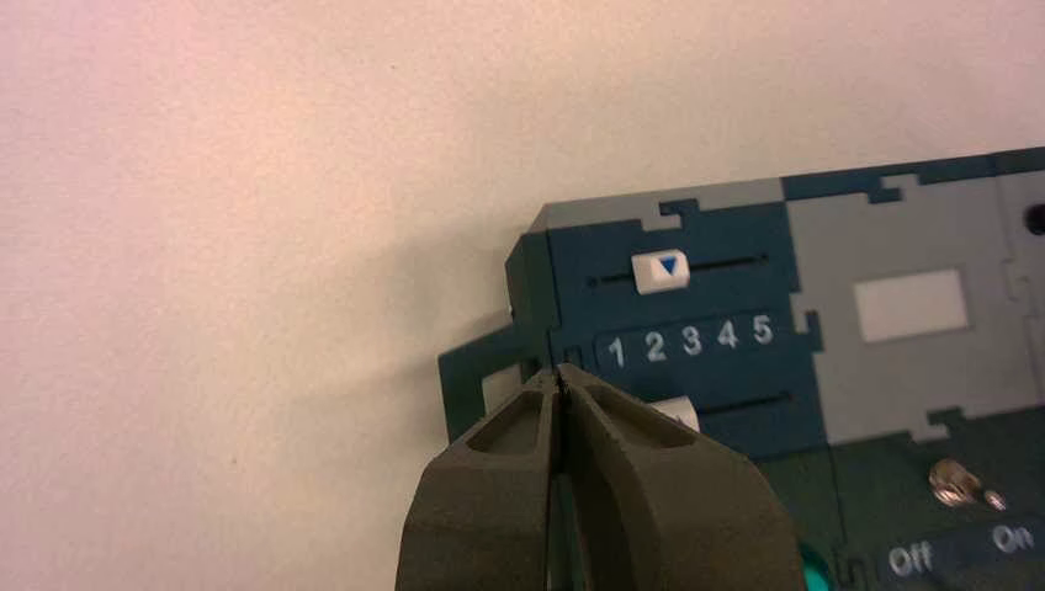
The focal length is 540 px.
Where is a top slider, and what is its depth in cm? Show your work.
Position in the image: (659, 271)
Endpoints: (633, 275), (688, 267)
Apparent size = √((688 - 633)² + (275 - 267)²) = 56 px
Actual size ≈ 2.0 cm
Distance = focal length × actual size / apparent size = 540 × 2.0 / 56 = 19.3 cm
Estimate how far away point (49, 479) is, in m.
0.26
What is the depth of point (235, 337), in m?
0.27
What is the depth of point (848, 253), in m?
0.22
